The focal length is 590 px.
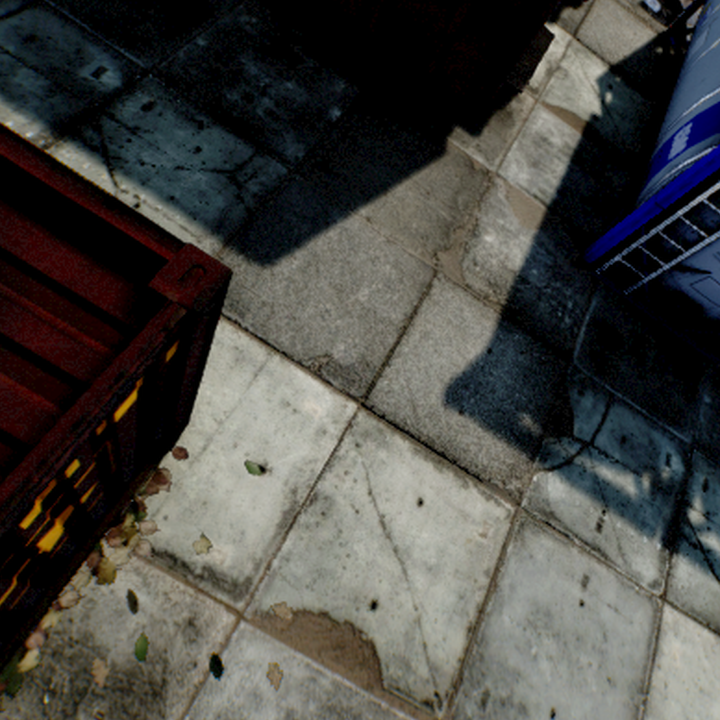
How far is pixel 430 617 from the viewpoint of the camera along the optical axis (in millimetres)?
5643

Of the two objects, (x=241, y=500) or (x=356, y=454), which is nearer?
(x=241, y=500)

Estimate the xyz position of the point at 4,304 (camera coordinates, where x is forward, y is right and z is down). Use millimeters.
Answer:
(2634, -1449, -247)

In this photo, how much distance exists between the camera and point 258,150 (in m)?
6.76

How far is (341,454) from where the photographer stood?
5.89 m

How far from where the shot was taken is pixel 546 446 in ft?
21.7

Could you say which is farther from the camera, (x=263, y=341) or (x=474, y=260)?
(x=474, y=260)

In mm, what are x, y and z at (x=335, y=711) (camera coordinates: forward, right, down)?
(5180, -155, 2842)

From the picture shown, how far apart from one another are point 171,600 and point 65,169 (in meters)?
3.59

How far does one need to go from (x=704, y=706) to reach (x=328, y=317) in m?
5.67

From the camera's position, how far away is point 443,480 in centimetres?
612

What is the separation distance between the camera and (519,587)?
19.6ft

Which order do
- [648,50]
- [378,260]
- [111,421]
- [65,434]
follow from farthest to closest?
[648,50]
[378,260]
[111,421]
[65,434]

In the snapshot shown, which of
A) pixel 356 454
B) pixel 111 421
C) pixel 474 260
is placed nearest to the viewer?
pixel 111 421

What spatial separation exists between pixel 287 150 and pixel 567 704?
6.47 m

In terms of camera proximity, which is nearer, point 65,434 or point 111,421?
point 65,434

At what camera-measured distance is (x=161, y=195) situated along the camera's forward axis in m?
6.22

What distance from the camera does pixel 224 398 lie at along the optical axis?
5736 mm

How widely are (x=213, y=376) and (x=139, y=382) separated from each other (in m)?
2.79

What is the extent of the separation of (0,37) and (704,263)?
8.15 metres

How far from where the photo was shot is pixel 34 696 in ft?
15.4

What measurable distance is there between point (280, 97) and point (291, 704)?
6.28 m

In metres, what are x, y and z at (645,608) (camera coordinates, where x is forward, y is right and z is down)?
(6.33, 3.10, 2.66)
